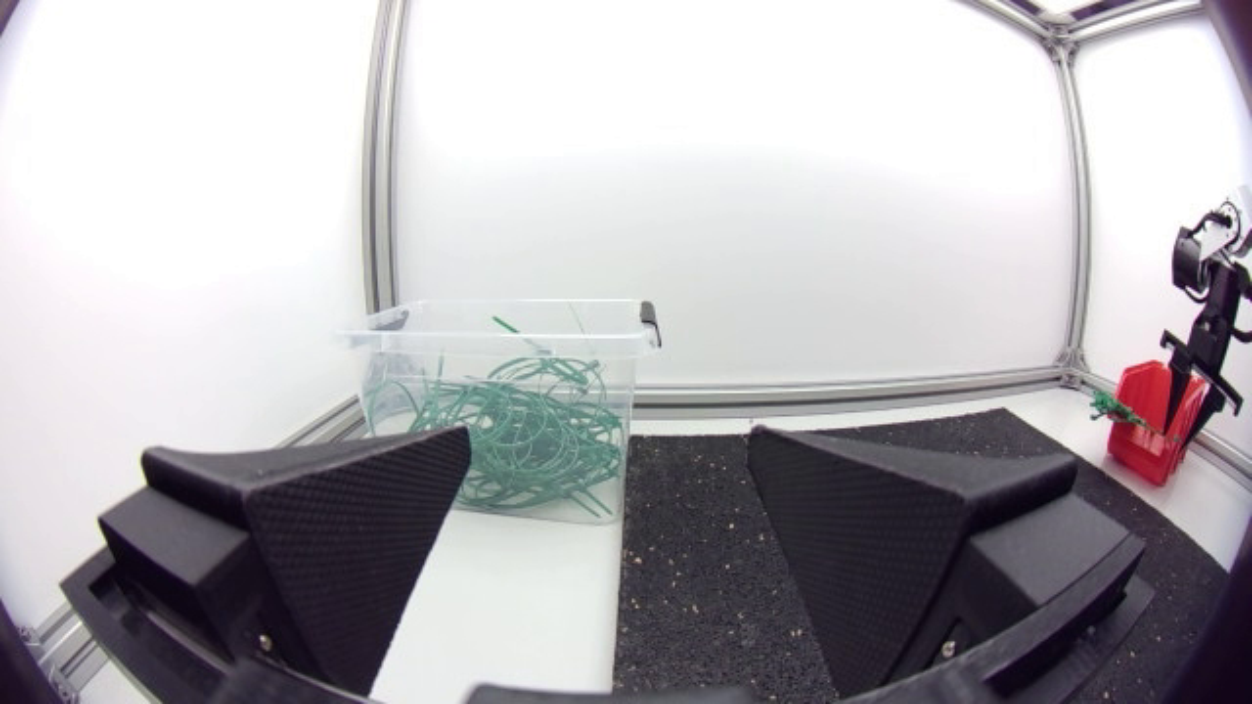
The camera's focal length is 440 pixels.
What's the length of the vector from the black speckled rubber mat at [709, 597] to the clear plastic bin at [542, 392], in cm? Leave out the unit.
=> 19.3
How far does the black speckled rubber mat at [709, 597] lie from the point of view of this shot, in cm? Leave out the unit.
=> 25.2
